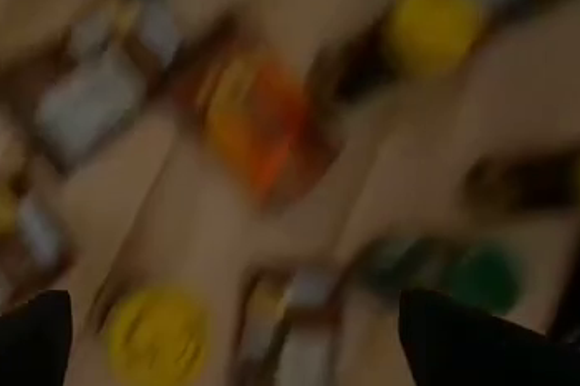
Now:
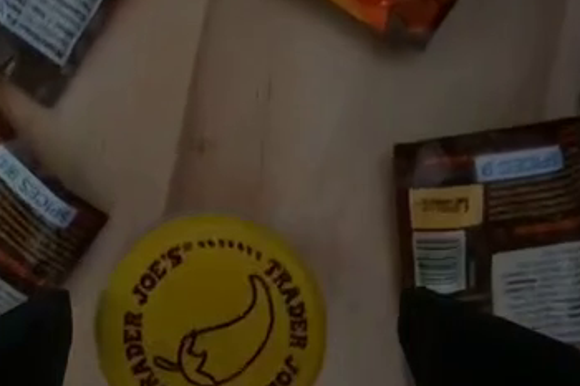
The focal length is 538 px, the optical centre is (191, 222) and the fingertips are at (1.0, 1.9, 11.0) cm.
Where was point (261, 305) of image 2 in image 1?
[181, 341]
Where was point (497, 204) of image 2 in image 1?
[293, 308]
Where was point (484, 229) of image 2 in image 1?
[284, 320]
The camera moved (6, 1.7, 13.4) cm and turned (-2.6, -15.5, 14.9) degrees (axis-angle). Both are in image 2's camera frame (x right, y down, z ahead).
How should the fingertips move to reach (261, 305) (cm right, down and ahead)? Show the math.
Match in image 1: (181, 341)
Lens distortion: small
With the camera's turn undone = (181, 341) rotated by (2.6, 15.5, -14.9) degrees = (357, 299)
Parallax in x = 357 − 261 = 96 px
Pixels from centre = 357 − 191 = 166 px
Depth = (focal length × move right − pixels from centre × move ahead) ÷ parallax = (538 × 6 − 166 × 13.4) ÷ 96 = (3228 − 2224.4) ÷ 96 = 1003.6 ÷ 96 = 10.5 cm
Right of the camera = (x − centre x) × depth ÷ focal length = (261 − 191) × 10.5 ÷ 538 = 1.4 cm
Down from the camera = (y − centre y) × depth ÷ focal length = (305 − 222) × 10.5 ÷ 538 = 1.6 cm
From the fingertips = (right, down, depth) − fingertips = (1.4, 1.6, 10.5) − (1.0, 1.9, 11.0) = (0.4, -0.3, -0.5) cm
Between the fingers? yes
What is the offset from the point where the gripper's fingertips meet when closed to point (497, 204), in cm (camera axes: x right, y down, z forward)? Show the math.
Match in image 1: (293, 308)
Lens distortion: small
With the camera's turn undone = (293, 308) rotated by (2.6, 15.5, -14.9) degrees = (472, 239)
Parallax in y = 239 − 204 = 35 px
Pixels from centre = 239 − 222 = 17 px
Depth = (focal length × move down − pixels from centre × move ahead) ÷ parallax = (538 × 1.7 − 17 × 13.4) ÷ 35 = (914.6 − 227.8) ÷ 35 = 686.8 ÷ 35 = 19.6 cm
Right of the camera ≈ 11.3 cm
Down from the camera ≈ -0.7 cm
From the fingertips = (right, down, depth) − fingertips = (11.3, -0.7, 19.6) − (1.0, 1.9, 11.0) = (10.3, -2.6, 8.6) cm
Between the fingers? no
